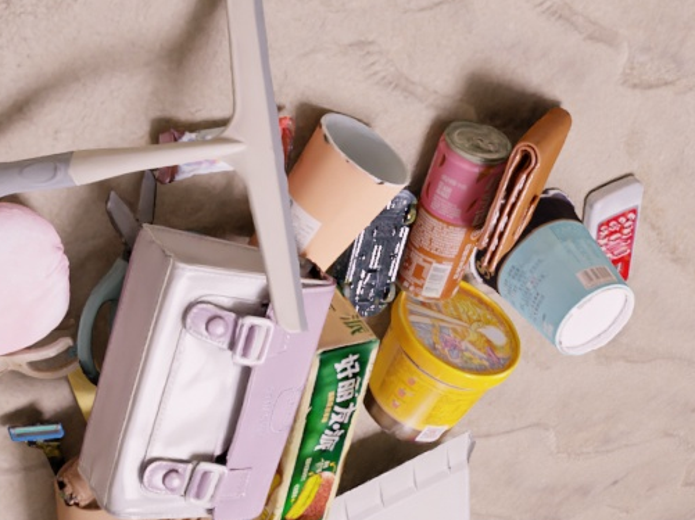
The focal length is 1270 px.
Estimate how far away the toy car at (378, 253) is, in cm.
103.9
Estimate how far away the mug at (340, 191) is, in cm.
95.2
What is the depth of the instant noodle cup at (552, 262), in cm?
111.2
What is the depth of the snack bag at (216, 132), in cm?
89.7
